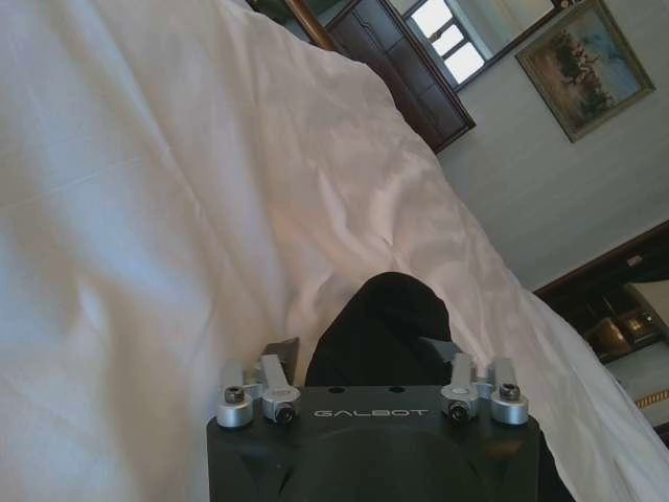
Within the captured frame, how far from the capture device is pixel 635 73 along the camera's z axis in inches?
110.01

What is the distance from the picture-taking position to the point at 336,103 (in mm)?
554

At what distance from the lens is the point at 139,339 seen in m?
0.132

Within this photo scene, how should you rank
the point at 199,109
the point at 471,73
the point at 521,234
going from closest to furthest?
the point at 199,109, the point at 471,73, the point at 521,234

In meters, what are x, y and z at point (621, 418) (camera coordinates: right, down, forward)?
(0.700, 0.399, 0.999)

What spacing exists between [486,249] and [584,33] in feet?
8.356

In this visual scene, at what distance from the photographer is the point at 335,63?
67.7 cm

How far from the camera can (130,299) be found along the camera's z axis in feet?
0.445

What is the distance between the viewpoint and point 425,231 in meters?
0.587

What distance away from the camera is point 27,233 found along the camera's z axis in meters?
0.117

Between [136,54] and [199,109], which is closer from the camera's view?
[136,54]

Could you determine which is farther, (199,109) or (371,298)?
(371,298)

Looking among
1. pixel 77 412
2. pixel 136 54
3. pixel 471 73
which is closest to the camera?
pixel 77 412

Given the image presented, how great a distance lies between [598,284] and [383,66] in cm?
233.1

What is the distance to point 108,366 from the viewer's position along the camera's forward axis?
120mm

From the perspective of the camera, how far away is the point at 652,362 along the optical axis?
2206 mm

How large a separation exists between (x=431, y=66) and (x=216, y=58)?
270.0 centimetres

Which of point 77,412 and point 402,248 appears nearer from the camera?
point 77,412

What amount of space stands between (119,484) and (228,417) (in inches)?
1.25

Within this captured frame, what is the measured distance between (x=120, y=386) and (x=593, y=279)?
3.720m

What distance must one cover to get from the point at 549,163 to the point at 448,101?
1033 millimetres

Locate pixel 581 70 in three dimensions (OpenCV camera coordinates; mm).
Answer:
(1715, -1290, 2843)

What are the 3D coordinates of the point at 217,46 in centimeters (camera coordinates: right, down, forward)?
(-7.3, -13.0, 25.4)
